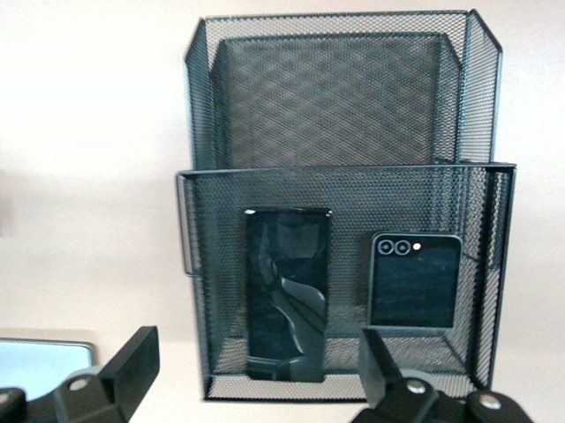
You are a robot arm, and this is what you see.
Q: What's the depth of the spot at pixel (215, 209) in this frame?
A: 29.7 centimeters.
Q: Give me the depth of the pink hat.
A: No pink hat visible.
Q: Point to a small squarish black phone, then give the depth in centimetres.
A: (416, 280), 27.9 centimeters
